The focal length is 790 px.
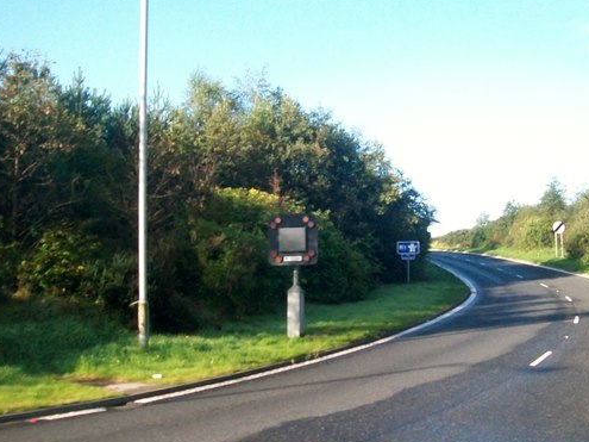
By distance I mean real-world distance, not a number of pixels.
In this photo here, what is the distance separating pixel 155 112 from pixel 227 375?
16.1m

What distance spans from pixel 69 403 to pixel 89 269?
7.81 metres

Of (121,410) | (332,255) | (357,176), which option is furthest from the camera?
(357,176)

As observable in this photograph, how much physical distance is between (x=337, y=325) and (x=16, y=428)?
1296cm

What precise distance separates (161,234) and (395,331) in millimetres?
7339

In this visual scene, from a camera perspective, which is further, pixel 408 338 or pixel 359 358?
pixel 408 338

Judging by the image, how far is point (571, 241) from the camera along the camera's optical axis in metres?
68.5

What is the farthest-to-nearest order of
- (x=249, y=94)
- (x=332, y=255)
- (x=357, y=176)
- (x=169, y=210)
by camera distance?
1. (x=249, y=94)
2. (x=357, y=176)
3. (x=332, y=255)
4. (x=169, y=210)

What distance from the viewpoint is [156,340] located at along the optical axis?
17.6m

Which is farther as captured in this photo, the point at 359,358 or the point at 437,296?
the point at 437,296

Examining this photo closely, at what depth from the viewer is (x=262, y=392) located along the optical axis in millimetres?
12508

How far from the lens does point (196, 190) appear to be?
85.6 ft

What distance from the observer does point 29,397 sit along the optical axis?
11710 mm

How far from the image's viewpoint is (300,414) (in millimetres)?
10498

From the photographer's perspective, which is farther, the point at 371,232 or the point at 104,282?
the point at 371,232

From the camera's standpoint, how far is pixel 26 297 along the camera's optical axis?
18.4 metres

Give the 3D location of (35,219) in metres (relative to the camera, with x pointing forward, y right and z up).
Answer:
(20.95, -6.76, 0.03)

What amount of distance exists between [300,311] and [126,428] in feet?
32.3

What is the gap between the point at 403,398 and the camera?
11514mm

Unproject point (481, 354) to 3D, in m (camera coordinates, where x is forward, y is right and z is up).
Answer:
(16.49, 3.93, -2.81)

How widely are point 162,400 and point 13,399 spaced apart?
210 centimetres

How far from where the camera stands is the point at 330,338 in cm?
1932

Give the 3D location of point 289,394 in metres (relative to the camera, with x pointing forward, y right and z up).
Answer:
(12.17, -0.07, -2.67)
